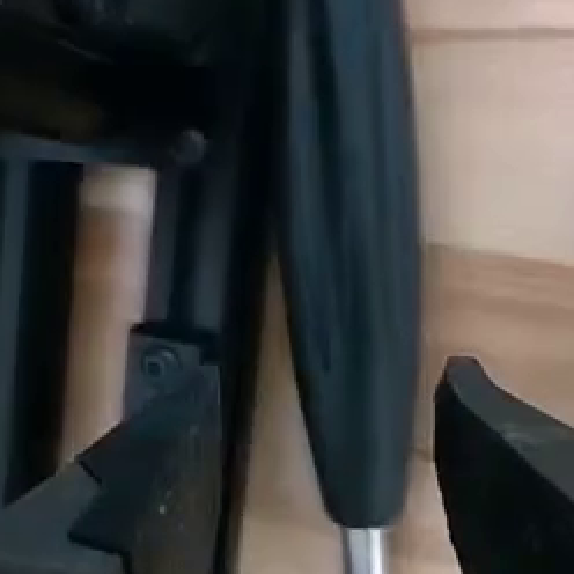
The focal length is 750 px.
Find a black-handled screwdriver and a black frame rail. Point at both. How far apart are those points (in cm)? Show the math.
Black-handled screwdriver: pixel (346, 265), depth ≈ 14.1 cm
Black frame rail: pixel (19, 332), depth ≈ 18.8 cm
Difference in the image plane ≈ 7.8 cm
Depth difference = 18.8 − 14.1 = 4.7 cm
Total distance = √(difference in the image plane² + depth difference²) = √(7.8² + 4.7²) = 9.1 cm
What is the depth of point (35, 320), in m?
0.19
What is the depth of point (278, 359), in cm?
17.4
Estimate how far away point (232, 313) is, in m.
0.16
